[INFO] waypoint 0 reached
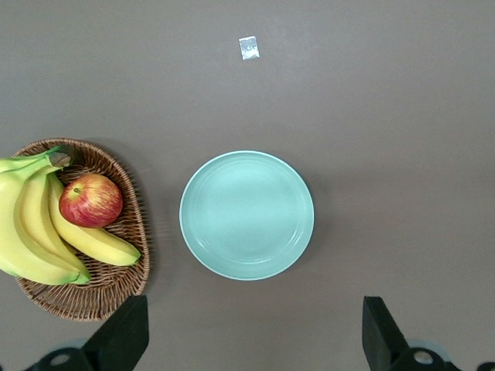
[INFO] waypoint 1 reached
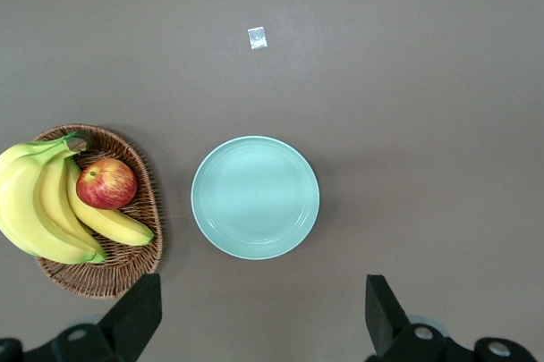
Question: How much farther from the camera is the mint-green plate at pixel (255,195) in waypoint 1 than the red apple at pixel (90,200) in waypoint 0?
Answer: 7.7 cm

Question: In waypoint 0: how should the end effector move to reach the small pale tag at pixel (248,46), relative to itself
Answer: left: 3.4 cm, up: 20.2 cm, forward: 37.2 cm

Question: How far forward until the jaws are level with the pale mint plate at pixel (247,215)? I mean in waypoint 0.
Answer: 38.6 cm

